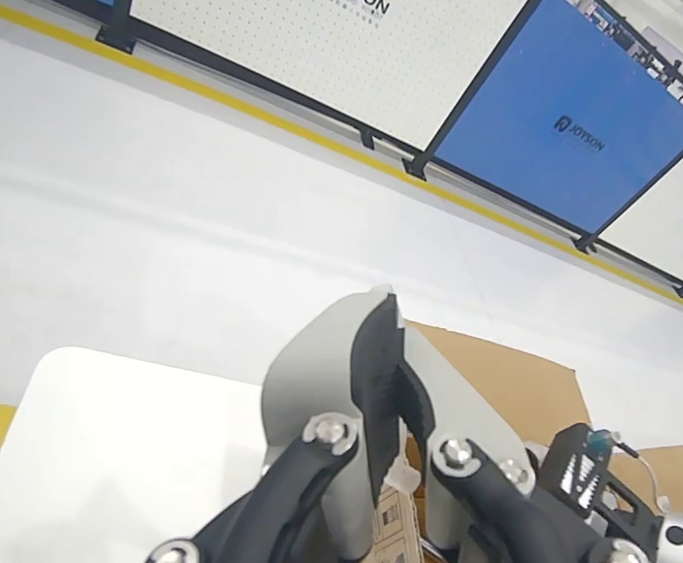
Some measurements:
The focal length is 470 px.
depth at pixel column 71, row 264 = 1.27 m
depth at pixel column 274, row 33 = 2.09 m
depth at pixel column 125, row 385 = 0.49 m
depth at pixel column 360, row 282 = 1.75 m
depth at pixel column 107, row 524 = 0.40 m
